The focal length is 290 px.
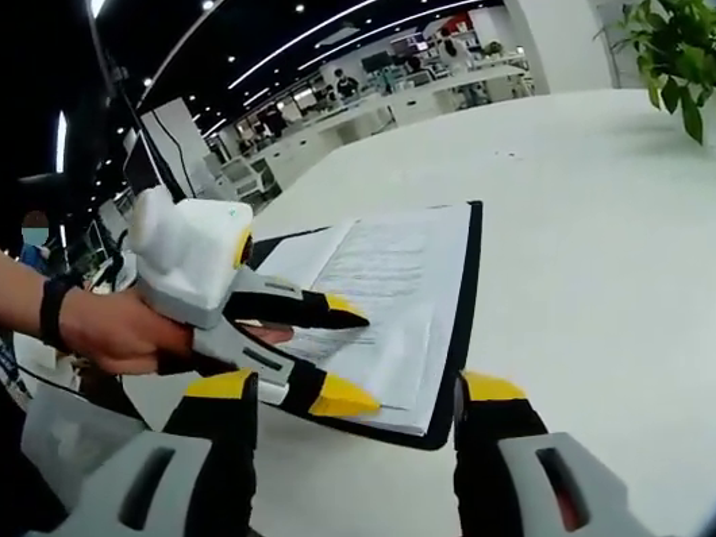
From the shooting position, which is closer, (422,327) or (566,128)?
(422,327)

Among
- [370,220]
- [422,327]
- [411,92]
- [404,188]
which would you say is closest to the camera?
[422,327]

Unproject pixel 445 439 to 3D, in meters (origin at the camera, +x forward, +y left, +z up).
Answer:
(0.158, -0.058, -0.113)

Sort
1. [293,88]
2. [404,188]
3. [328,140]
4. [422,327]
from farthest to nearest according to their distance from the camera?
[293,88] > [328,140] > [404,188] > [422,327]

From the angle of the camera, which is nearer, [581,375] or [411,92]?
[581,375]

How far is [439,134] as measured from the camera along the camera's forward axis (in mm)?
725

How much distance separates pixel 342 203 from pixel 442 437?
49.8cm

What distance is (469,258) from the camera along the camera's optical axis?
0.936 ft

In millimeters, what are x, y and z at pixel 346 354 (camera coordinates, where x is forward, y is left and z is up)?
(244, 10, -76)

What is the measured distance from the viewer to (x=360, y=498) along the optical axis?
14.4cm

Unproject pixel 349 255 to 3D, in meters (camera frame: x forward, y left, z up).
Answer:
(0.379, 0.012, 0.017)

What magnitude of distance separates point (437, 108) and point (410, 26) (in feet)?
15.120

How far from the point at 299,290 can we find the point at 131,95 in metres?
4.837

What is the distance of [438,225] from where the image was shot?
0.351 m

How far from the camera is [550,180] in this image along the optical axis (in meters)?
0.328

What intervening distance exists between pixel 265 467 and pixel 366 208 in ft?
1.423

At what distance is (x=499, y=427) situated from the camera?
0.067m

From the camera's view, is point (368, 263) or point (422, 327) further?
point (368, 263)

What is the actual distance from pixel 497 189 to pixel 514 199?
42mm

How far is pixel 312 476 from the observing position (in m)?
0.169

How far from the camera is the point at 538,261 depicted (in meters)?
0.239

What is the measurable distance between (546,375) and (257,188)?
3384 mm

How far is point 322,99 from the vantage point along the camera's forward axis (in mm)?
4965
